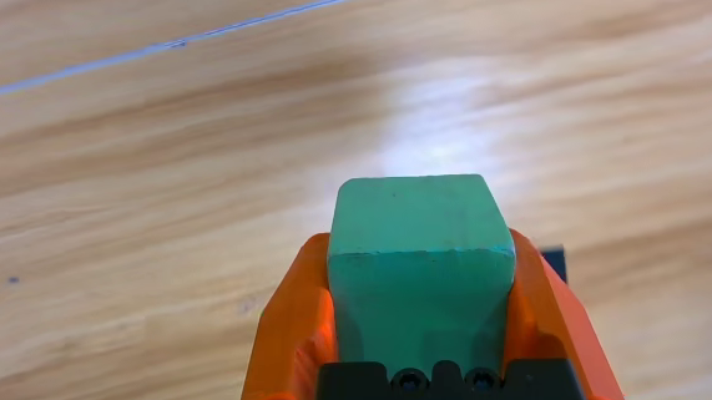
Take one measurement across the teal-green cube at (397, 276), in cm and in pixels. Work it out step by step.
Actual size ≈ 4.2 cm
Opposite edges: (329, 279), (514, 272)
Size in the image = √((514 - 329)² + (279 - 272)²) = 185 px
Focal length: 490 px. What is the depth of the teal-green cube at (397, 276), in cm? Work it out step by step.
Depth = focal length × actual size / size in the image = 490 × 4.2 / 185 = 11.1 cm
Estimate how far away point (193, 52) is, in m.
0.222
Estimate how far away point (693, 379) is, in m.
0.326
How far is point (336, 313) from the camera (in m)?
0.116
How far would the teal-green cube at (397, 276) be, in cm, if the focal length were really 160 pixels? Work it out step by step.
Depth = focal length × actual size / size in the image = 160 × 4.2 / 185 = 3.6 cm
